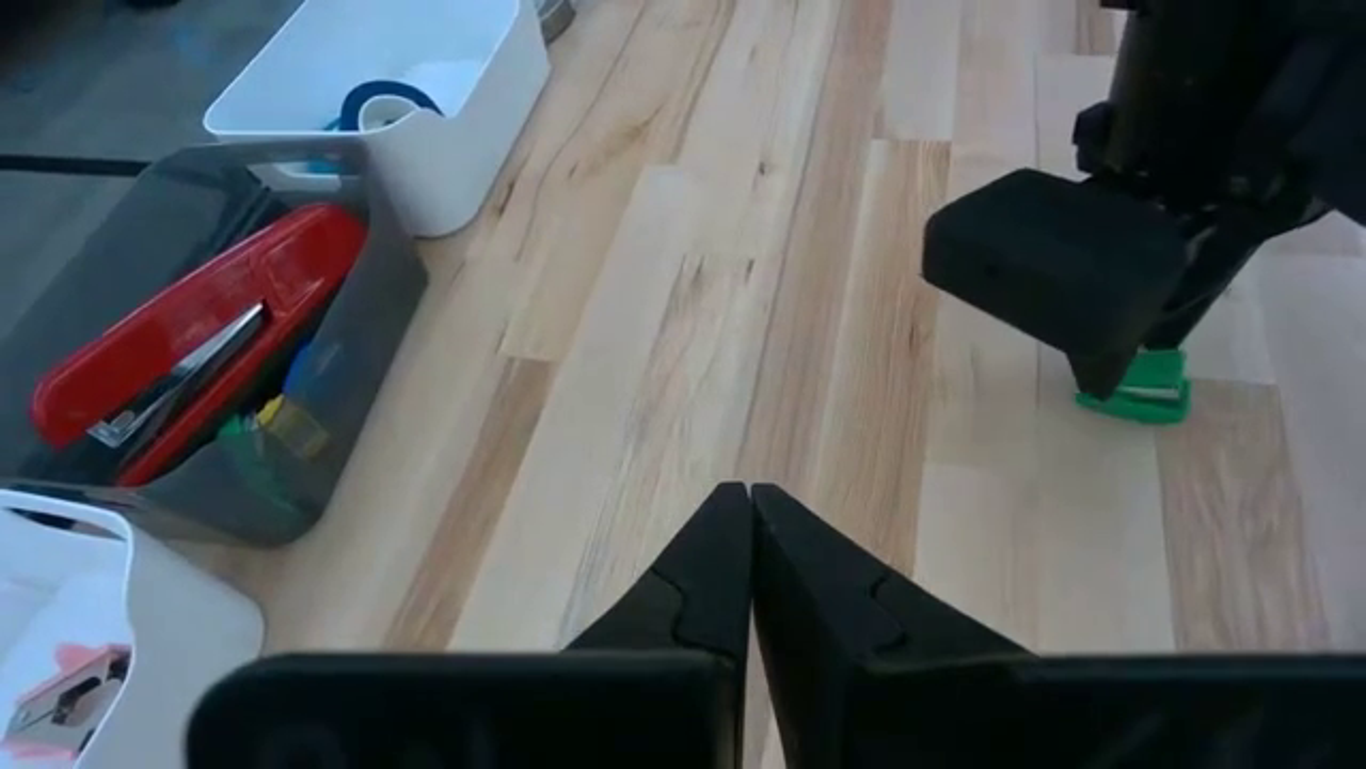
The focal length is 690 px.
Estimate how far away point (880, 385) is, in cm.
31.0
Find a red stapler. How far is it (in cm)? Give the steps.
Location: (131, 398)
Edges: (170, 287), (247, 389)
Size in the image = √((247 - 170)² + (389 - 287)²) = 128 px
Real size ≈ 5.8 cm
Depth = focal length · real size / size in the image = 690 · 5.8 / 128 = 31.3 cm
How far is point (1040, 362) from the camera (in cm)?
30.2
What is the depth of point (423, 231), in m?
0.406
